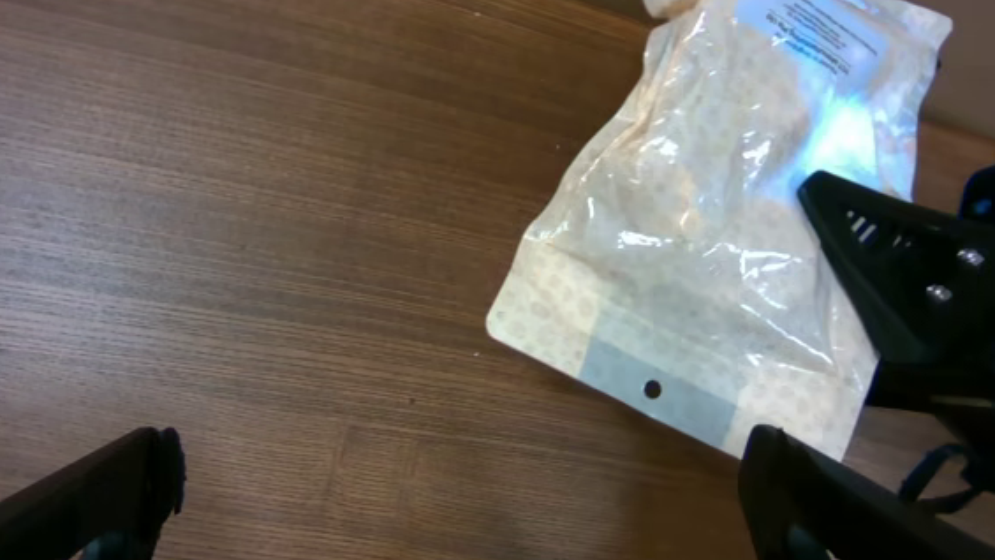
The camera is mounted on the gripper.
Where is the printed white label vertically relative to where my hand is pointing, in the wrist camera image? Answer in a sentence. In the eye-in-hand camera, the up/down gap between the gripper's aim and the printed white label is 0.055 metres up.
You're trying to reach the printed white label. Move left or right? Answer in a sentence. In this image, the printed white label sits on the gripper's right.
Along the gripper's forward direction, how far do the fingertips have left to the printed white label? Answer in a sentence. The forward distance from the fingertips along the gripper's axis to the printed white label is 0.177 metres.
